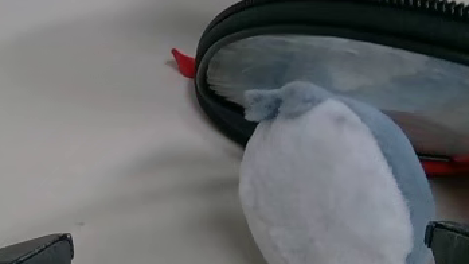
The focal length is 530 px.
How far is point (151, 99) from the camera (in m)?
0.30
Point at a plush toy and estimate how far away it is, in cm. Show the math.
Pixel: (337, 202)
Edges: (261, 250), (395, 125)
Size in the image = sqrt((395 - 261)^2 + (250 - 125)^2) = 183 px
True size: about 5.9 cm
Depth = focal length * true size / size in the image = 530 * 5.9 / 183 = 17.1 cm
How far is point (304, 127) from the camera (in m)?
0.16
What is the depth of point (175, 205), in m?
0.23
